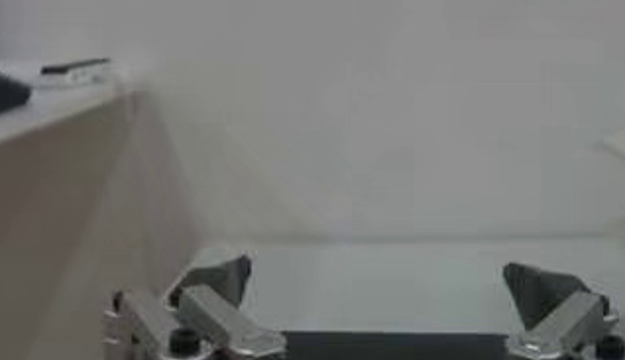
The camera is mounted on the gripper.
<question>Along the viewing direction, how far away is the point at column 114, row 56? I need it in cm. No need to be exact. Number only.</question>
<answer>77</answer>
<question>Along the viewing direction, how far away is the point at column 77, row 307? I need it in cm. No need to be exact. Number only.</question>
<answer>88</answer>
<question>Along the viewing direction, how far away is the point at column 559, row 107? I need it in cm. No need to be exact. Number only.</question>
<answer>69</answer>
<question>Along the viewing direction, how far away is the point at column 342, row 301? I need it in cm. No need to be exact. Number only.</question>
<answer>63</answer>
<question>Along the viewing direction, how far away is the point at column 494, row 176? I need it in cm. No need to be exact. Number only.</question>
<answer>72</answer>
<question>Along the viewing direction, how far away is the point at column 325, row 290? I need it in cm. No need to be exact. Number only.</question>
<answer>66</answer>
